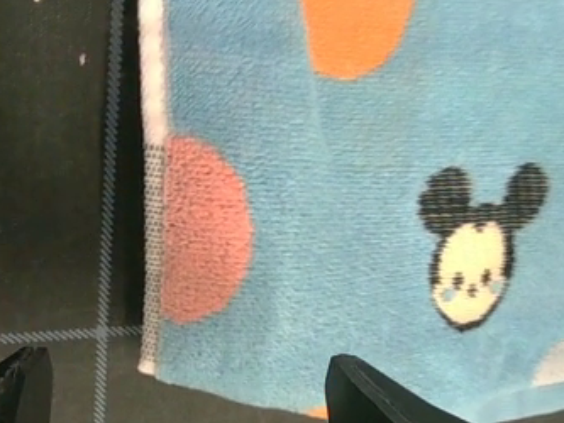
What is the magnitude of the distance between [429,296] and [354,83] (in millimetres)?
79

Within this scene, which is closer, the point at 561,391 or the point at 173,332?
the point at 173,332

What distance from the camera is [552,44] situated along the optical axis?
23.1cm

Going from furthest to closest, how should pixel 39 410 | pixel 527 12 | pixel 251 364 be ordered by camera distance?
1. pixel 527 12
2. pixel 251 364
3. pixel 39 410

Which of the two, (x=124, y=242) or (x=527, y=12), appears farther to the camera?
(x=527, y=12)

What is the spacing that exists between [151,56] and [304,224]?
6.7cm

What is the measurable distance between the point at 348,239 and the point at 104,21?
0.316 ft

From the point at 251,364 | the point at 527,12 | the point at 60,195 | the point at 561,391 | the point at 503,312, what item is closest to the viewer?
the point at 60,195

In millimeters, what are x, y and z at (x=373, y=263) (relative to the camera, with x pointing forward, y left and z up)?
(218, -29, -17)

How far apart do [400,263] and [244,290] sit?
0.190 ft

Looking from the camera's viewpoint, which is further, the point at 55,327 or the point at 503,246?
the point at 503,246

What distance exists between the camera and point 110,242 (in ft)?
0.591

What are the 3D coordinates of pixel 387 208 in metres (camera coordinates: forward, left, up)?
(0.216, -0.032, 0.000)

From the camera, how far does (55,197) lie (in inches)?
6.70

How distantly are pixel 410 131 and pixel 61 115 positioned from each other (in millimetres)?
105

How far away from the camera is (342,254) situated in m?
0.212

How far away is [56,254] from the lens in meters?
0.174

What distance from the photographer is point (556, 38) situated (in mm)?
231

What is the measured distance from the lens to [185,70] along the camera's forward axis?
17.0cm

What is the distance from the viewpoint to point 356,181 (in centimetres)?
20.8

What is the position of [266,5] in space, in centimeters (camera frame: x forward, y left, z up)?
(18.1, 0.5, 5.3)

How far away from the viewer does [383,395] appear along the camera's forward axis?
0.113 m

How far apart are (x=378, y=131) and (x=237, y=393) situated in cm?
9.0
